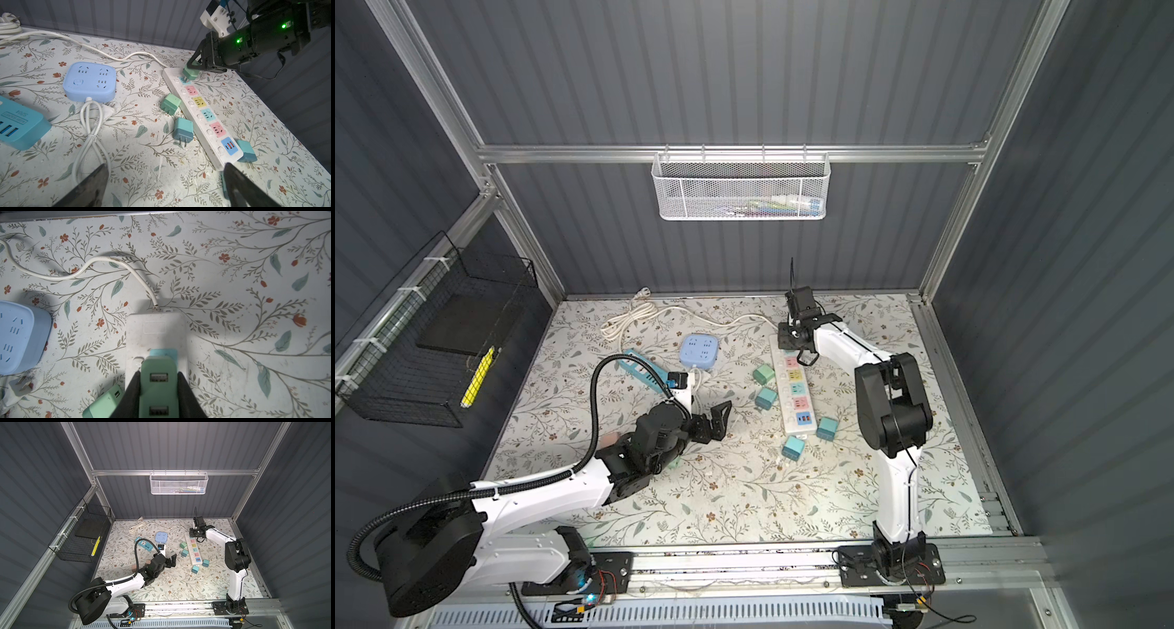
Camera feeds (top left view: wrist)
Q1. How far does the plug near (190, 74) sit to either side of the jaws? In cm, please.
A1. right: 7.3 centimetres

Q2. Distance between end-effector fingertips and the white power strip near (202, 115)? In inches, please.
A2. ~9.2 inches

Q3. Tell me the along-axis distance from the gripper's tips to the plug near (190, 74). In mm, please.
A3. ~267 millimetres

